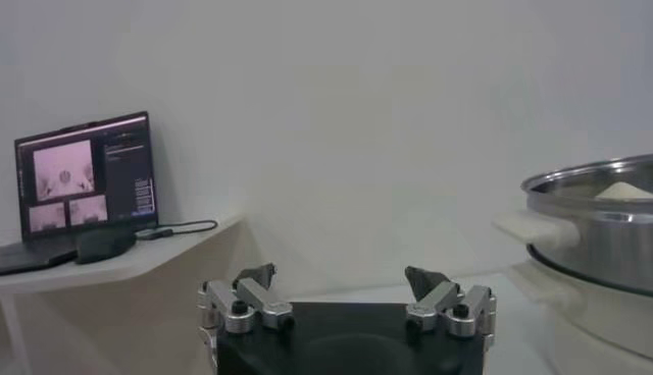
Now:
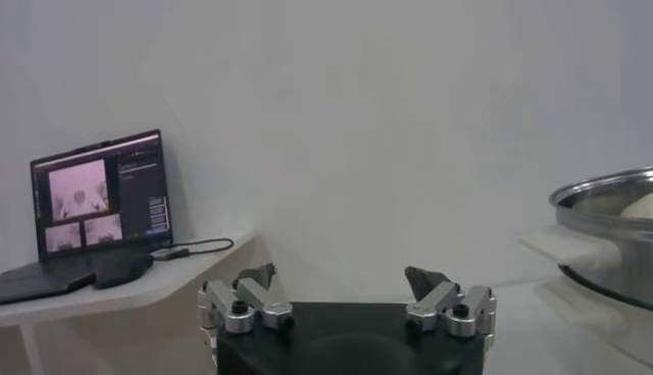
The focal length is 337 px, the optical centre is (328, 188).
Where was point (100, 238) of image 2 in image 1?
[85, 219]
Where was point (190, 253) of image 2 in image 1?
[173, 233]
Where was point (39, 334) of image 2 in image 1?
[21, 314]
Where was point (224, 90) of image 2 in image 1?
[214, 74]
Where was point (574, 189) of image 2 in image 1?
[547, 177]
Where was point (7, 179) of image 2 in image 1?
out of view
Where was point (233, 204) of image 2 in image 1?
[219, 188]
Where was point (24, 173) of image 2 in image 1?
[8, 152]
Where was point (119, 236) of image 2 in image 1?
[104, 217]
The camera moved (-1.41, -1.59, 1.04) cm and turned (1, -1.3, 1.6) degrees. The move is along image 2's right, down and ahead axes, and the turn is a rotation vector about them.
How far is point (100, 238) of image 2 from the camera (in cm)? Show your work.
Same point in image 1: (85, 219)
Lens distortion: small
Without the rotation = (85, 219) rotated by (-1, 1.3, -1.6) degrees = (97, 231)
Parallax in y = 231 - 238 = -7 px, too small to triangulate
Depth ≈ 77.3 cm
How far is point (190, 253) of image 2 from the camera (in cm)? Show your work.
Same point in image 1: (173, 233)
Lens distortion: small
Without the rotation = (173, 233) rotated by (-1, 1.3, -1.6) degrees = (183, 243)
Parallax in y = 243 - 253 = -10 px
Pixels from centre = 243 - 188 = 55 px
Depth = (focal length × move down - pixels from centre × move ahead) / parallax = (337 × (-1.59) - 55 × 1.04) / (-10) = (-535.83 - 57.2) / (-10) = -593.03 / (-10) = 59.3 cm
